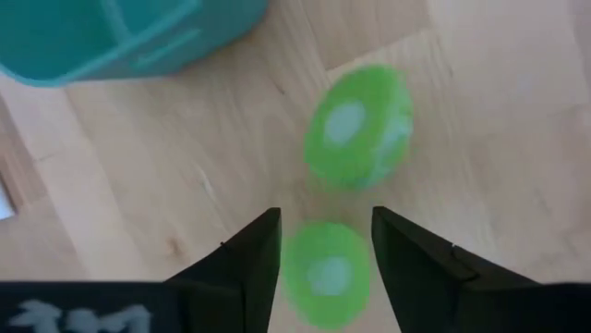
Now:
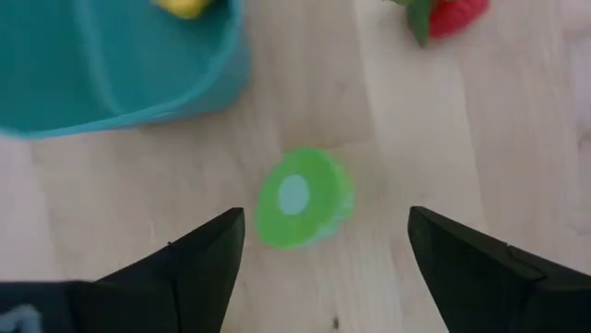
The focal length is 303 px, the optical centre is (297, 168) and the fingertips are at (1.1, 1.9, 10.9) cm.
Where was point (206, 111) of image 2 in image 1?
[234, 35]
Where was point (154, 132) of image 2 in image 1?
[183, 77]
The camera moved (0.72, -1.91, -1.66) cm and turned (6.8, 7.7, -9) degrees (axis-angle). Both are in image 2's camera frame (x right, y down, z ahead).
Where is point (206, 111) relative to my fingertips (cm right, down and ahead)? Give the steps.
Match in image 1: (234, 35)
Lens distortion: small
Corrected for the turn = (234, 35) rotated by (-6.8, -7.7, 9) degrees = (213, 61)
Disparity in y = 61 - 111 = -50 px
Pixels from centre = 61 - 168 = -107 px
Depth = (focal length × move down - pixels from centre × move ahead) / disparity = (303 × (-1.91) - (-107) × (-1.66)) / (-50) = (-578.73 - 177.62) / (-50) = -756.35 / (-50) = 15.1 cm
Right of the camera = (x - centre x) × depth / focal length = (206 - 297) × 15.1 / 303 = -4.5 cm
Down from the camera = (y - centre y) × depth / focal length = (111 - 168) × 15.1 / 303 = -2.8 cm
Offset = (right, down, depth) - fingertips = (-4.5, -2.8, 15.1) - (1.1, 1.9, 10.9) = (-5.6, -4.7, 4.2) cm
If I closed now, would that point be between the fingertips? no
